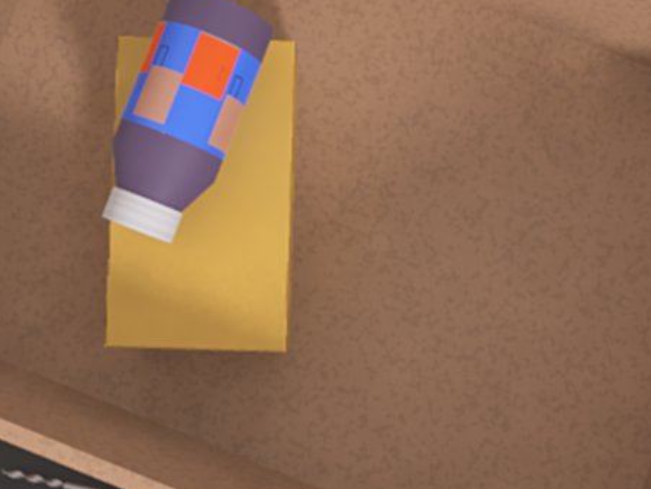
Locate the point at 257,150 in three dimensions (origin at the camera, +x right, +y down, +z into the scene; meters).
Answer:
(-0.030, -0.041, 0.427)

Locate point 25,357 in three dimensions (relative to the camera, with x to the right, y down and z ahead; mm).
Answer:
(-145, 55, 474)

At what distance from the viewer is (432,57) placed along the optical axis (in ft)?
1.588

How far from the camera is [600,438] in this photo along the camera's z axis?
0.472 metres

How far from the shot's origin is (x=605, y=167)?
481mm

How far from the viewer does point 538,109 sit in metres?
0.482

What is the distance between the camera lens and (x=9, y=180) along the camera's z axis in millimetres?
480

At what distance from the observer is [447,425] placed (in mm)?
472

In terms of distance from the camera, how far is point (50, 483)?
0.470m

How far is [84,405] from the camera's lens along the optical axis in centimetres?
44.3

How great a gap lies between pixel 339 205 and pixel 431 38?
0.307 ft
